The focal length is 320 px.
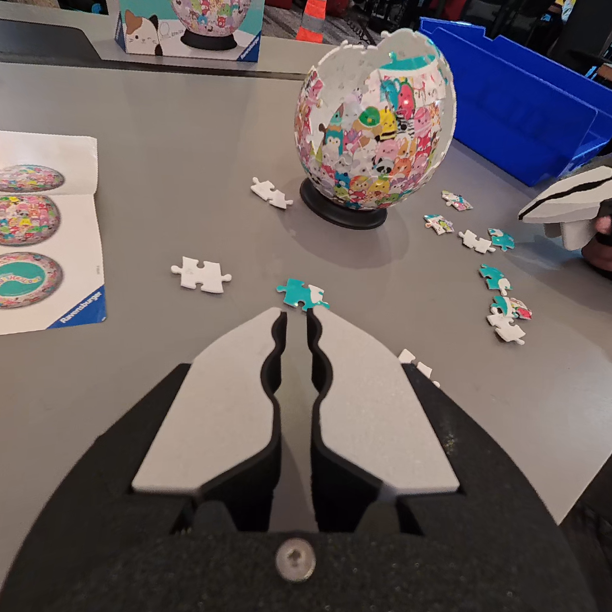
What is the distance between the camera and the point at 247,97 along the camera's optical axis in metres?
0.442

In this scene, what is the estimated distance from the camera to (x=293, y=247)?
27.4 cm

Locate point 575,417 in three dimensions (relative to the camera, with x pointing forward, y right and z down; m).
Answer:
(0.230, 0.194, 0.082)

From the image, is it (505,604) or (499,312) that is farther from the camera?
(499,312)

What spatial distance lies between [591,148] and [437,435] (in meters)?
0.647

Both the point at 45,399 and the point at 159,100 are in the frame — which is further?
the point at 159,100

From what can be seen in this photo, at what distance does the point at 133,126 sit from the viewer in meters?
0.329

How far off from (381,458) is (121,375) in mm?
155

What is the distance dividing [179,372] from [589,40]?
2.545m

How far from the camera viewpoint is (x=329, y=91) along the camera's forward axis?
0.244 m

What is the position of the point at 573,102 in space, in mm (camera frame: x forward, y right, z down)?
(417, 320, -240)

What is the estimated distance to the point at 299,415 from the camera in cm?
18.0

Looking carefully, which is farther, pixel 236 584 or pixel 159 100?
pixel 159 100

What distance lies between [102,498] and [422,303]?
0.253 meters

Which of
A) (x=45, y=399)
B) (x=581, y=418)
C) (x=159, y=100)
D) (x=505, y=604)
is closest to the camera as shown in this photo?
(x=505, y=604)

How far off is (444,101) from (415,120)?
0.106ft

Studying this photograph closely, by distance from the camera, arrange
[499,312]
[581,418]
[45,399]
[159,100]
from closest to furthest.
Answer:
[45,399]
[581,418]
[499,312]
[159,100]

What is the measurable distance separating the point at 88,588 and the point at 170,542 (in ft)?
0.037

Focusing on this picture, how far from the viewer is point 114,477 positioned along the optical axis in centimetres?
6.1

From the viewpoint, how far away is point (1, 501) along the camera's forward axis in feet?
0.407

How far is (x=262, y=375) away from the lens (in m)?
0.089

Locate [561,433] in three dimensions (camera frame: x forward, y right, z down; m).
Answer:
(0.218, 0.175, 0.088)

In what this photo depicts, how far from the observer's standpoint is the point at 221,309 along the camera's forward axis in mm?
215
